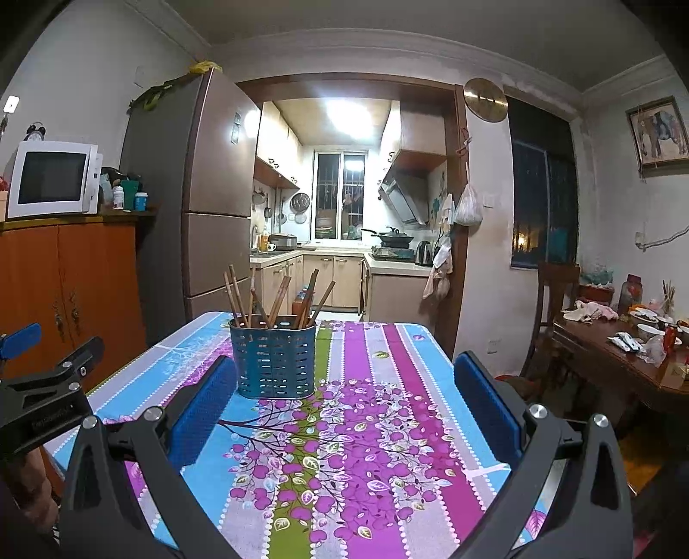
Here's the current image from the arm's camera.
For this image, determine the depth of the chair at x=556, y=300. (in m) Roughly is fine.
1.51
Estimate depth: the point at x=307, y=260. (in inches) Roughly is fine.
133
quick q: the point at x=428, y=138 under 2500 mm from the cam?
yes
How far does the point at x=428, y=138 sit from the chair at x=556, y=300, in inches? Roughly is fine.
61
